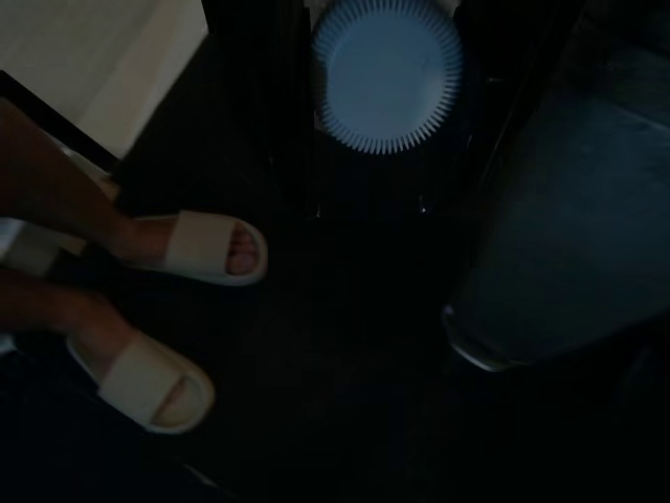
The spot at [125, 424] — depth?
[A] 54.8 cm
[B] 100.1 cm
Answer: A
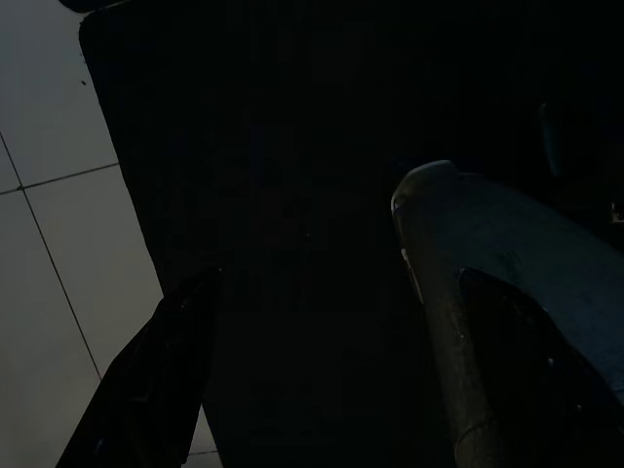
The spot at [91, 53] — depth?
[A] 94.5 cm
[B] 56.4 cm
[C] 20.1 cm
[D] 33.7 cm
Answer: B
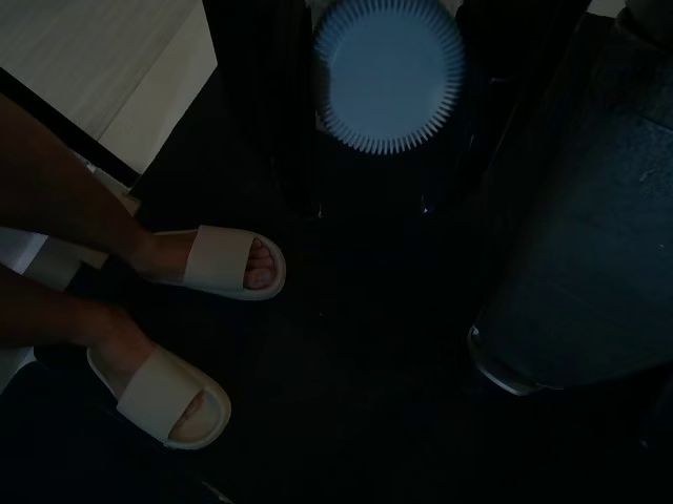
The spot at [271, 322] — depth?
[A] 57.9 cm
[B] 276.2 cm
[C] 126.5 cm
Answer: A
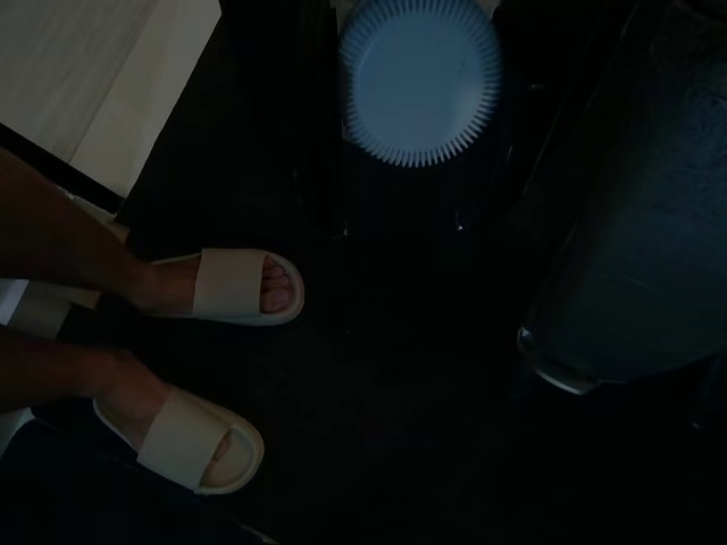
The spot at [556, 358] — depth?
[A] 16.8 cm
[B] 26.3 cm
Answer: B
